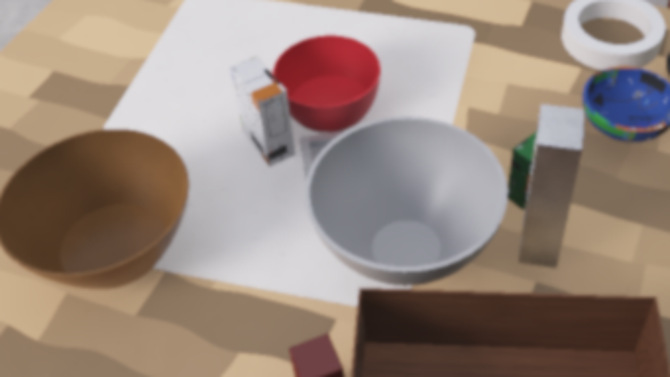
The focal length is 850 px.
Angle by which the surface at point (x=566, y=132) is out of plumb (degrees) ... 90
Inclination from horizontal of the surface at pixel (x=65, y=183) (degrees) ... 63
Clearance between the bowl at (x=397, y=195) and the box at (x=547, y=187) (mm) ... 16
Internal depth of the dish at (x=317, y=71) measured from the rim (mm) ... 43
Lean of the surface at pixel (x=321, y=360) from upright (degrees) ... 90
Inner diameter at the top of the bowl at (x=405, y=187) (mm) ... 149
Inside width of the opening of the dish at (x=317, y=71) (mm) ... 99
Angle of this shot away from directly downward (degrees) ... 40
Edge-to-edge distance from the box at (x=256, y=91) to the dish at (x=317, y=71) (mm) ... 10
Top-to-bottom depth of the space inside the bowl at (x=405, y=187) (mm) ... 78
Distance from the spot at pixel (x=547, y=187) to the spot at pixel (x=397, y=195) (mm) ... 150
